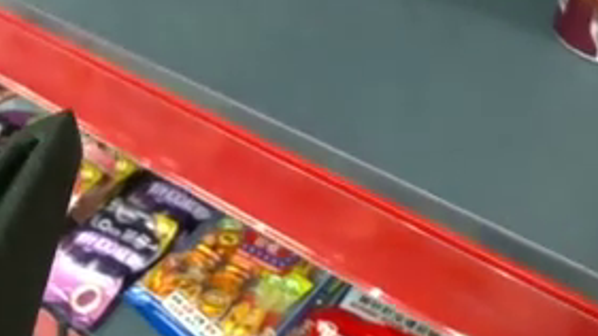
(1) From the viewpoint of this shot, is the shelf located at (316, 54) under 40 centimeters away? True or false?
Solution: true
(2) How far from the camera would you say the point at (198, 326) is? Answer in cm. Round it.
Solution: 69 centimeters, roughly.
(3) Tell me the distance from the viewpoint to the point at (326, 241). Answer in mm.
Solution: That's 293 millimeters.
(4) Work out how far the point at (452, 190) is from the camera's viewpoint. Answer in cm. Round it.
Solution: Approximately 27 centimeters.
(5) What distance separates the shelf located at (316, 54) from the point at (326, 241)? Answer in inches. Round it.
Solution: Straight line: 4 inches.
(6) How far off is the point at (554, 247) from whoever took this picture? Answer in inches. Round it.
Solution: It's 10 inches away.
